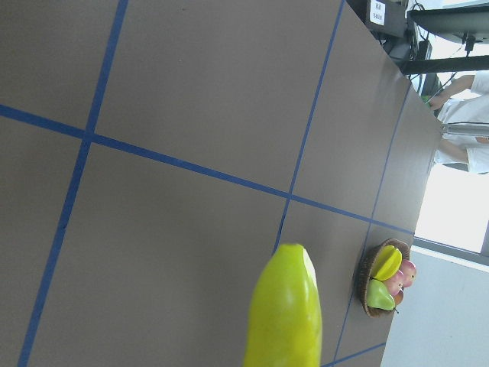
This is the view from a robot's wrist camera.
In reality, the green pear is 6.0 centimeters wide.
